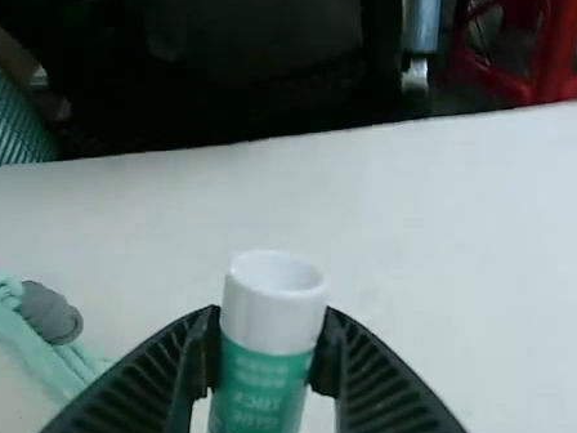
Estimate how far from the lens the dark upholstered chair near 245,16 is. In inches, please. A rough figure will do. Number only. 23
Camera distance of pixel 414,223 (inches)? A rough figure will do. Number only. 19
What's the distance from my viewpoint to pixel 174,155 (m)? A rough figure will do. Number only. 0.50
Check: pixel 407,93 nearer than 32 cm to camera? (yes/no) No
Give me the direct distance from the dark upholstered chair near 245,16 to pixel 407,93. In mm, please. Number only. 197
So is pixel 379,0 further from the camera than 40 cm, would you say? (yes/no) Yes
